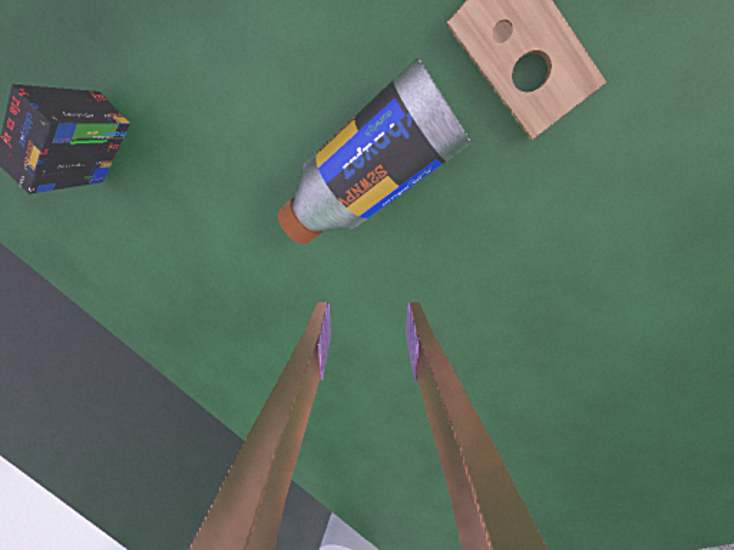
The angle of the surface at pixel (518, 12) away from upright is 90 deg.
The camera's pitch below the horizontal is 60 deg.
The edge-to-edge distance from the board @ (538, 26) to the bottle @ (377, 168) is 0.021 m.
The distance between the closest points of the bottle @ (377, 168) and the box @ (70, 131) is 0.152 m.
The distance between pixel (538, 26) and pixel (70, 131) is 0.298 m.
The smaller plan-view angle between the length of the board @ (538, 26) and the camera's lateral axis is 47 deg.
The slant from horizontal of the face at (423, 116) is 2 deg.
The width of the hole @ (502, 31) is 0.010 m.
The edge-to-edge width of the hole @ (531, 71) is 0.019 m.
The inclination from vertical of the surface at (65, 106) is 0 deg.
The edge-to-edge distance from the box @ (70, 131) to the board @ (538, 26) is 0.247 m.
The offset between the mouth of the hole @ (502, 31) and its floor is 0.004 m.
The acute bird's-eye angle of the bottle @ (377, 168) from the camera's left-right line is 38 deg.
